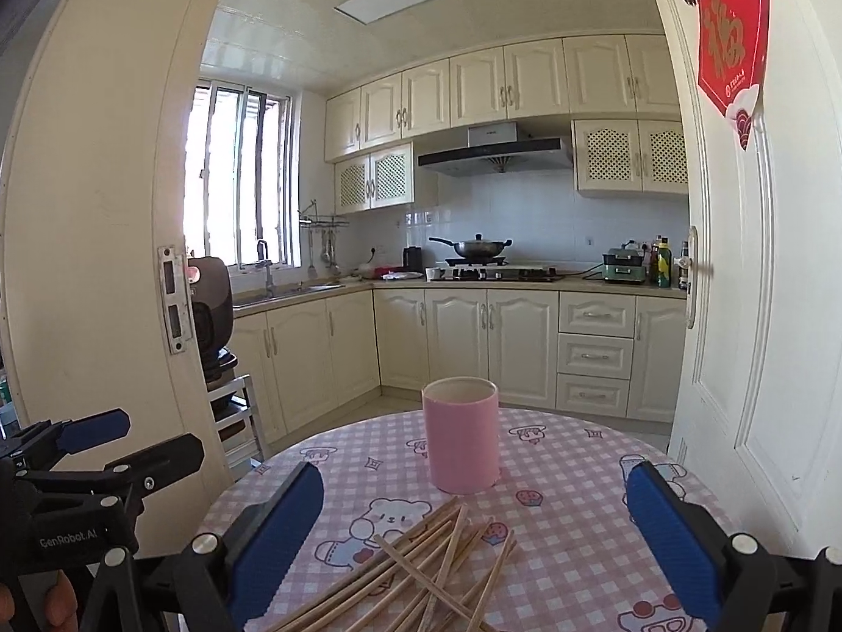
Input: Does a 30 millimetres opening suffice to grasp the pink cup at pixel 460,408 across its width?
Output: No.
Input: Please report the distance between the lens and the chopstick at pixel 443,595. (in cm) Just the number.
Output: 23.6
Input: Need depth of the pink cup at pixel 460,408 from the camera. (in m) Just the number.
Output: 0.361
